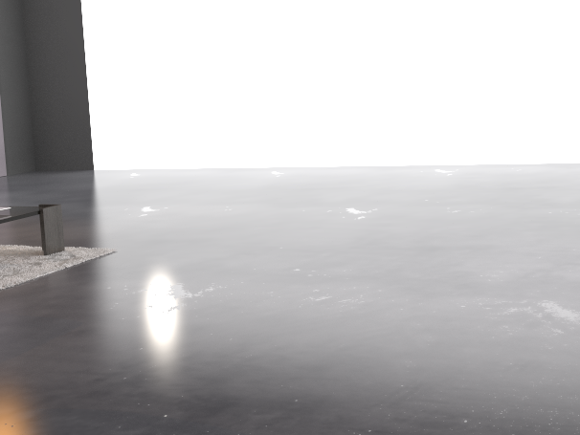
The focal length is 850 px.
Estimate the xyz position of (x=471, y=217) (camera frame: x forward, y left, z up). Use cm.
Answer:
(522, -112, 0)

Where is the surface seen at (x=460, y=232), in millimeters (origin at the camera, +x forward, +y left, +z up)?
(4770, -965, -87)

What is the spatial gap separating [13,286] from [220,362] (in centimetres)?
177

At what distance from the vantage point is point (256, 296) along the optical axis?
3.72 metres

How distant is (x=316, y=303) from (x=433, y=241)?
127cm

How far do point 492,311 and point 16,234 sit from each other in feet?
11.9

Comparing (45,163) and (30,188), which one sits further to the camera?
(45,163)

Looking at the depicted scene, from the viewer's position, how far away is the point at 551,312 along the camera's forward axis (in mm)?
3164

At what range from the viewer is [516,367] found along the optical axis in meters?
2.63

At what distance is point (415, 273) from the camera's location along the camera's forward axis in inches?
154

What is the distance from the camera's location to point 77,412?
2577 millimetres

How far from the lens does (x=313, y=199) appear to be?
21.2ft

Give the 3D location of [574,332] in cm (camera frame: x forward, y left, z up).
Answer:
(291, -98, -39)

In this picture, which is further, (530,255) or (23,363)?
(530,255)

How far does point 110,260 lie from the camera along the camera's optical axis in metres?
4.72

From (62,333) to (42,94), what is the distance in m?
7.29

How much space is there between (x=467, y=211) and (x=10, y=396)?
3.39m

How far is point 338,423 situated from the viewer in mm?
2341

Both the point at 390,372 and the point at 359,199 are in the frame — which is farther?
the point at 359,199

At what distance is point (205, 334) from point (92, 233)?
8.49 ft

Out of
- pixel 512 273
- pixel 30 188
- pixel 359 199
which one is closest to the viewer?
pixel 512 273

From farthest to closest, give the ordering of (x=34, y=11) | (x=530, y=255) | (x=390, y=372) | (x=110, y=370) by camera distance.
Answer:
(x=34, y=11), (x=530, y=255), (x=110, y=370), (x=390, y=372)

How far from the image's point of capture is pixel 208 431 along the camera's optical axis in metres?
2.36
